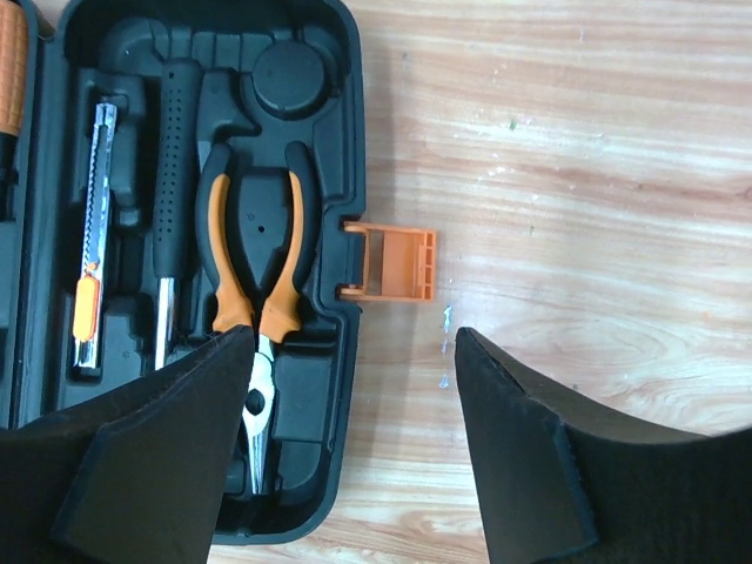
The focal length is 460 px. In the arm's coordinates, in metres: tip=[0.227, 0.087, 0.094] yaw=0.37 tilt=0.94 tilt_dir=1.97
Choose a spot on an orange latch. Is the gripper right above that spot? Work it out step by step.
Orange latch: pixel (403, 276)
Where the gripper would land: (362, 332)
Error right in the picture ≈ 0.019 m
Error up in the picture ≈ 0.027 m
Picture right, in the arm's axes = (cos(yaw), sin(yaw)) = (cos(0.37), sin(0.37)) = (0.932, 0.362)
Picture up, in the arm's axes = (-sin(yaw), cos(yaw)) = (-0.362, 0.932)
Move = error right · picture right + error up · picture up = 0.019 · (0.932, 0.362) + 0.027 · (-0.362, 0.932) = (0.008, 0.032) m
Goal = tip + move = (0.227, 0.087) + (0.008, 0.032) = (0.235, 0.119) m
Length of the move = √(0.008² + 0.032²) = 0.033 m
Lined up (within 0.02 m)? 0.033 ≥ 0.02, so no
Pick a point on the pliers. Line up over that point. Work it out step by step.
Pliers: pixel (280, 320)
Where the gripper would land: (362, 332)
Error right in the picture ≈ -0.037 m
Error up in the picture ≈ 0.006 m
Picture right, in the arm's axes = (cos(yaw), sin(yaw)) = (cos(0.37), sin(0.37)) = (0.932, 0.362)
Picture up, in the arm's axes = (-sin(yaw), cos(yaw)) = (-0.362, 0.932)
Move = error right · picture right + error up · picture up = -0.037 · (0.932, 0.362) + 0.006 · (-0.362, 0.932) = (-0.037, -0.008) m
Goal = tip + move = (0.227, 0.087) + (-0.037, -0.008) = (0.190, 0.079) m
Length of the move = √((-0.037)² + (-0.008)²) = 0.038 m
Lined up already (within 0.02 m)? 0.038 ≥ 0.02, so no
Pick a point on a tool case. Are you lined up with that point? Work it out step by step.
Tool case: pixel (277, 61)
Where the gripper would land: (362, 332)
Error right in the picture ≈ -0.042 m
Error up in the picture ≈ 0.129 m
Picture right, in the arm's axes = (cos(yaw), sin(yaw)) = (cos(0.37), sin(0.37)) = (0.932, 0.362)
Picture up, in the arm's axes = (-sin(yaw), cos(yaw)) = (-0.362, 0.932)
Move = error right · picture right + error up · picture up = -0.042 · (0.932, 0.362) + 0.129 · (-0.362, 0.932) = (-0.086, 0.105) m
Goal = tip + move = (0.227, 0.087) + (-0.086, 0.105) = (0.141, 0.192) m
Length of the move = √((-0.086)² + 0.105²) = 0.136 m
Lined up (within 0.02 m)? 0.136 ≥ 0.02, so no
